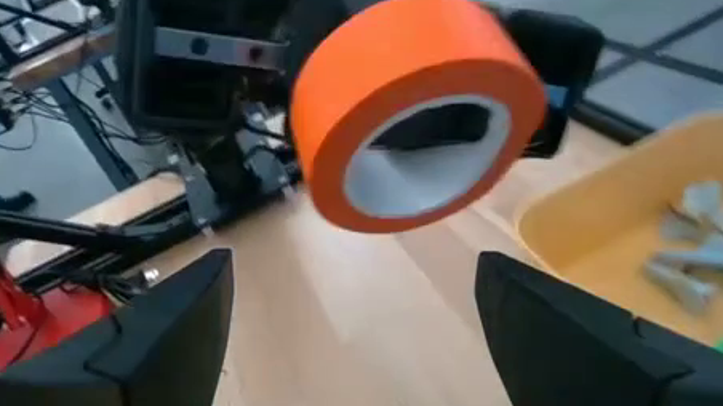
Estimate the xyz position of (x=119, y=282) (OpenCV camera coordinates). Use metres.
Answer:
(-0.269, 0.088, 0.554)

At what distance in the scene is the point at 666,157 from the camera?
42.4cm

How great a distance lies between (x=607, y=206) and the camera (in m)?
0.426

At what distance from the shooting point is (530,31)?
0.217 m

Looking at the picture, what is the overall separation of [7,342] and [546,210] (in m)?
0.539

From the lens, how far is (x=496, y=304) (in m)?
0.101

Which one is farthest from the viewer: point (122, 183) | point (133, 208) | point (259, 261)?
point (122, 183)

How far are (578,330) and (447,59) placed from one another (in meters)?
0.060

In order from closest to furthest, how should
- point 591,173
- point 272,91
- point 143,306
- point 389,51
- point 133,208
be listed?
point 143,306
point 389,51
point 272,91
point 591,173
point 133,208

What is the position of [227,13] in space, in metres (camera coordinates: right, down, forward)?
(-0.048, -0.068, 0.179)

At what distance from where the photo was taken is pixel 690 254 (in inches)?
15.61

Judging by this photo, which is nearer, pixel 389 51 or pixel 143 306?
pixel 143 306

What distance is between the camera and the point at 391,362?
42.4 centimetres

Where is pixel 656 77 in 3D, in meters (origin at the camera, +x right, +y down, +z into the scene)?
(1.091, -0.469, 2.017)

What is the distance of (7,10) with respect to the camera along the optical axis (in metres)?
1.783

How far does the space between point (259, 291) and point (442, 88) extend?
1.443ft

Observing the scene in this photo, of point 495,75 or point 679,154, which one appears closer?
point 495,75

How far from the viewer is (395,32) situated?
115 millimetres

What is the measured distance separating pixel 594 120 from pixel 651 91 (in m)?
1.639

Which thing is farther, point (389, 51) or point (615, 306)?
point (389, 51)

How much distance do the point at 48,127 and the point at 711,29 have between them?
11.026 ft

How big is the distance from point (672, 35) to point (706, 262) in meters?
2.201

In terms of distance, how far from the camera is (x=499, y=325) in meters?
0.099
